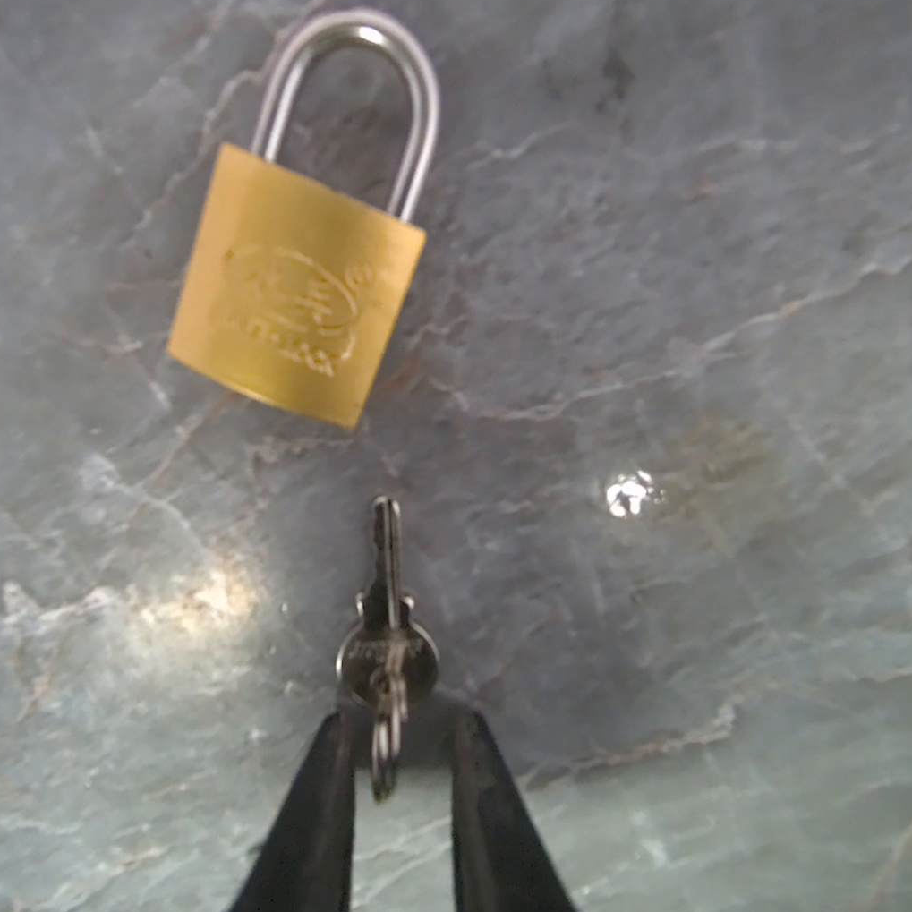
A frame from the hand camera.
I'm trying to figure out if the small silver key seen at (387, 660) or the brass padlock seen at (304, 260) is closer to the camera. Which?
The brass padlock.
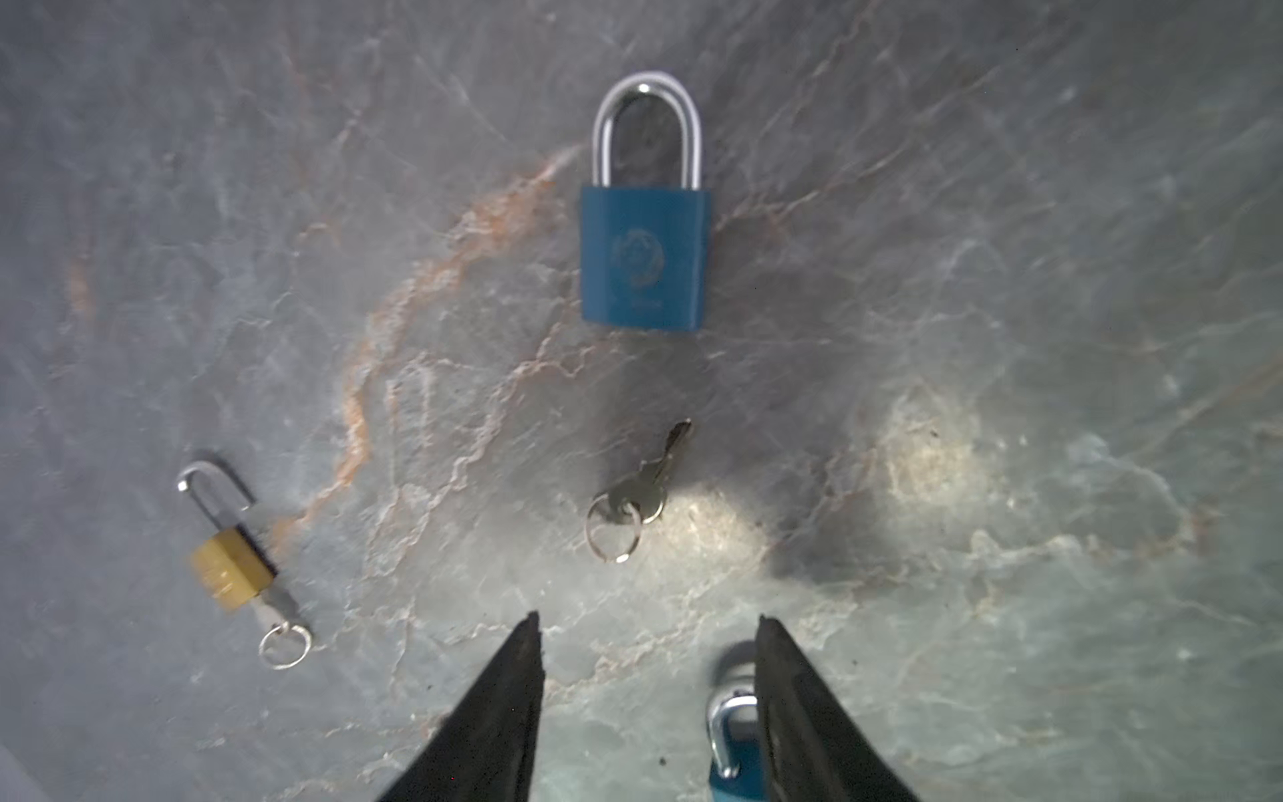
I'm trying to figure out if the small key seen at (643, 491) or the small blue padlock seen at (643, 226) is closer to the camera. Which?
The small blue padlock.
